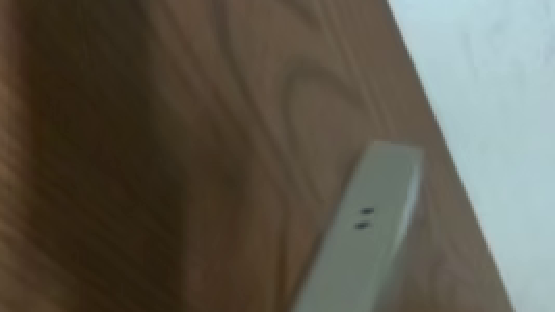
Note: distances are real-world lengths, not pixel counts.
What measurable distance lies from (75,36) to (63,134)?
41 mm

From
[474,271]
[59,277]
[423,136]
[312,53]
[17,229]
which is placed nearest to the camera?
[17,229]

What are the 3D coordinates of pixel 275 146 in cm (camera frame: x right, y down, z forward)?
(0.0, -0.5, 41.1)

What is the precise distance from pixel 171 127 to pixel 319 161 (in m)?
0.139

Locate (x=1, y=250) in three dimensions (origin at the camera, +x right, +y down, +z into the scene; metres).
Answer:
(-0.111, 0.038, 0.284)

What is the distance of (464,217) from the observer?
0.707 metres

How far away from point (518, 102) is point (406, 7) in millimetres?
116

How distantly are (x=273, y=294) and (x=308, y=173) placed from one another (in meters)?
0.083

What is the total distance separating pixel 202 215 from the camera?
0.375 m

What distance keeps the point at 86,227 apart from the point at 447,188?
1.377 feet

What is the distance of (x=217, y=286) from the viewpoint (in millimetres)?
399

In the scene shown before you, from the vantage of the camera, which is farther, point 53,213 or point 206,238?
point 206,238

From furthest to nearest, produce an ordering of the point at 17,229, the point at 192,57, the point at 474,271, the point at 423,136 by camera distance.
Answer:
the point at 474,271
the point at 423,136
the point at 192,57
the point at 17,229

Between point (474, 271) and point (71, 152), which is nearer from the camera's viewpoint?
point (71, 152)

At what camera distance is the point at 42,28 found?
0.275 meters

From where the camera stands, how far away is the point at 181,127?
1.141 ft

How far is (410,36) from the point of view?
0.505 m

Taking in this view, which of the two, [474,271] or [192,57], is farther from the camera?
[474,271]

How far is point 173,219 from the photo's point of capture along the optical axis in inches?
14.09

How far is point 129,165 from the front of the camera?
326 mm

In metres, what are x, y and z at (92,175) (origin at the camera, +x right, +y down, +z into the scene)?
(-0.081, 0.009, 0.310)

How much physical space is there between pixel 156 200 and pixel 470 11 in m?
0.243

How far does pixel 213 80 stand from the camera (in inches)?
14.00
